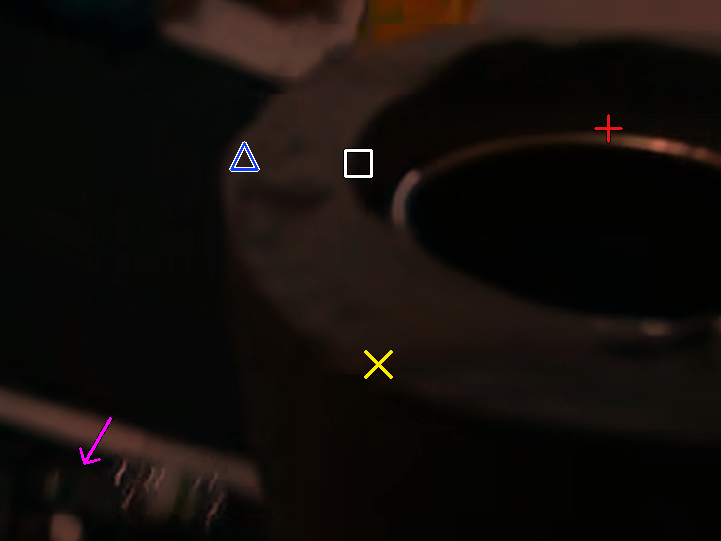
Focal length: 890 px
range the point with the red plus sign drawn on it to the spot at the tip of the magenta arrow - 92.1 cm
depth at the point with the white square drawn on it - 7.5 cm
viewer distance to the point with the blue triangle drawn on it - 7.1 cm
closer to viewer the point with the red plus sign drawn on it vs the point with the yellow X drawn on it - the point with the yellow X drawn on it
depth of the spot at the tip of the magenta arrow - 95.0 cm
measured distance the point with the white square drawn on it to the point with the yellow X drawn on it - 2.2 cm
